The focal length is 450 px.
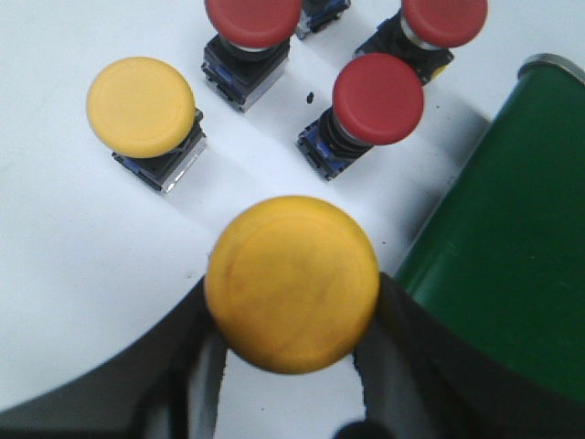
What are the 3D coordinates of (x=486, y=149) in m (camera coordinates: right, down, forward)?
(0.084, -0.022, 0.197)

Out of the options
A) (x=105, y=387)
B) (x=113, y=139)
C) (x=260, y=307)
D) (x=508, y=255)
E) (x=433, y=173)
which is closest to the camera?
(x=105, y=387)

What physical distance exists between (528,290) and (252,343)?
136mm

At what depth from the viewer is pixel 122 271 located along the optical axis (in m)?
0.228

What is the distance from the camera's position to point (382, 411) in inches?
4.00

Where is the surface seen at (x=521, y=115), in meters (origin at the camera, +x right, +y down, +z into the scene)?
(0.100, -0.036, 0.198)

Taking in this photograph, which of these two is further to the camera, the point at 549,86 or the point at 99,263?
the point at 99,263

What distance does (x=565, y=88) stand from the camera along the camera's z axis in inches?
7.86

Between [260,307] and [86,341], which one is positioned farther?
[86,341]

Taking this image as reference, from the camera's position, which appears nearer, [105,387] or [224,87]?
[105,387]

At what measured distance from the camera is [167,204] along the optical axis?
23.6 centimetres

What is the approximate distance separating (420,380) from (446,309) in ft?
0.344

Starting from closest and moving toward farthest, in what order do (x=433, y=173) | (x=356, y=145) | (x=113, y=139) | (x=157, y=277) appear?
(x=113, y=139) → (x=356, y=145) → (x=157, y=277) → (x=433, y=173)

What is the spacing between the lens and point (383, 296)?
0.344 ft

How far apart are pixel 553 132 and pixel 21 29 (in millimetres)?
266

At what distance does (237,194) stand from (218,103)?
5.2 centimetres

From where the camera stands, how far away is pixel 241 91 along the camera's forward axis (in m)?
0.223

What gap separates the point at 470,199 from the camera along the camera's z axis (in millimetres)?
188

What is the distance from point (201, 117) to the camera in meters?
0.206

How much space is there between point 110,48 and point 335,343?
21.2 centimetres

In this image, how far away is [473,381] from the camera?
70 mm

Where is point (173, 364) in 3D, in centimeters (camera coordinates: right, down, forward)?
(-2.0, 2.7, 7.5)

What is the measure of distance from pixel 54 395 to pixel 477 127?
261 mm
